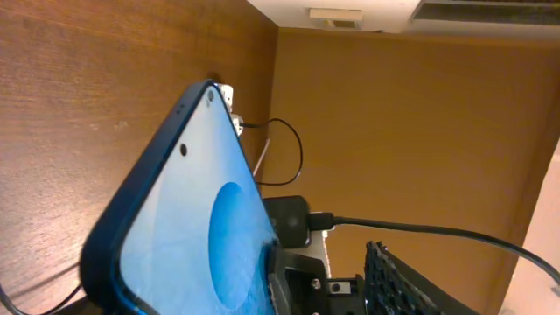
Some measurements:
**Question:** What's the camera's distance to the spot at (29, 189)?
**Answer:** Close to 27.0 cm.

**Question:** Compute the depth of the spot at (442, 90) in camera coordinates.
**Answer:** That's 79.1 cm.

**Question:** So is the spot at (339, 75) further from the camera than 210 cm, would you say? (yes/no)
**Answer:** no

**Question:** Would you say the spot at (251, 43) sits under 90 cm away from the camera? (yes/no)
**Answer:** yes

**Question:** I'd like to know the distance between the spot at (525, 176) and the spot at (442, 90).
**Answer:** It's about 32.4 cm.

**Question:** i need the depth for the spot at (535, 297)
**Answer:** Roughly 221.7 cm.

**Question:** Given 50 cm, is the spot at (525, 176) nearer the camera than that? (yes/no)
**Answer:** no

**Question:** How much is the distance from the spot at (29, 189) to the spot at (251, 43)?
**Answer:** approx 57.3 cm

